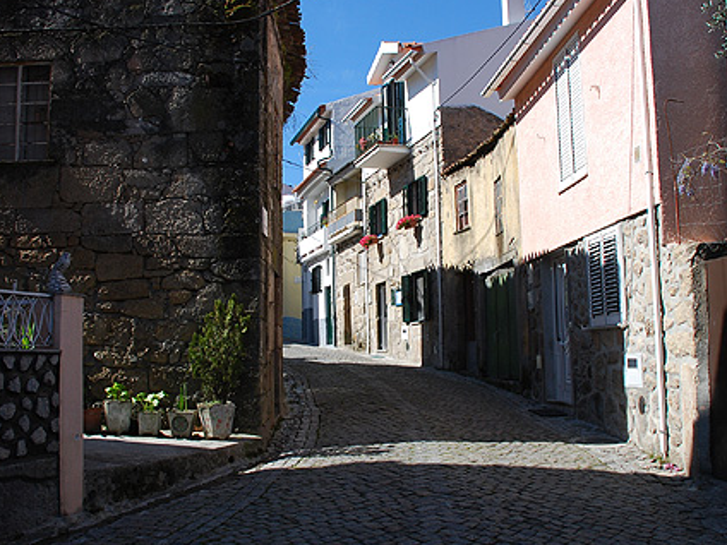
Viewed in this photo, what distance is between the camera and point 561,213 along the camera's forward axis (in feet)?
35.5

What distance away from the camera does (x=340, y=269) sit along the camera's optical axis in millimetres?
28277

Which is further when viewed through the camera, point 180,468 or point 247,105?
point 247,105

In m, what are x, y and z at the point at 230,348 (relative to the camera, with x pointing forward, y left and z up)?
(8.25, 1.38, -0.79)

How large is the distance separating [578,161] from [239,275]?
4.53 metres

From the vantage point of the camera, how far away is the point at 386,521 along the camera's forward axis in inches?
214

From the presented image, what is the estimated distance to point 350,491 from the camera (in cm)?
636

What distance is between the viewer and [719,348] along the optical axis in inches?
261

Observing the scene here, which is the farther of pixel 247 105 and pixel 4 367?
pixel 247 105

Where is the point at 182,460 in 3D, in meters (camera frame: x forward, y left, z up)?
(6.80, 1.55, -1.61)

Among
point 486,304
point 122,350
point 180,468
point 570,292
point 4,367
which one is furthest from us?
point 486,304

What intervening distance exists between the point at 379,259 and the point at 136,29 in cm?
1512

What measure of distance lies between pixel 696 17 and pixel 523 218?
5.33 meters

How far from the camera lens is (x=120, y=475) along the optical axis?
6.07 meters

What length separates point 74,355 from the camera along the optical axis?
18.5 feet

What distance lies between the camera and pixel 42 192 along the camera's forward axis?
340 inches

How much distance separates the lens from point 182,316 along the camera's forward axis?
8.48 m

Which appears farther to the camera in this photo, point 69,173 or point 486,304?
point 486,304

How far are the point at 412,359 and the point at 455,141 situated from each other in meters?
5.57

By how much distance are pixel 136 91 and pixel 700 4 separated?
589 centimetres

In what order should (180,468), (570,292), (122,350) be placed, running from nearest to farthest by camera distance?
(180,468)
(122,350)
(570,292)

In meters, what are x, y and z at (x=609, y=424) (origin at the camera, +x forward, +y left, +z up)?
(9.17, -2.86, -1.77)

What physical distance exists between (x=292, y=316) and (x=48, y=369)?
34.3 meters
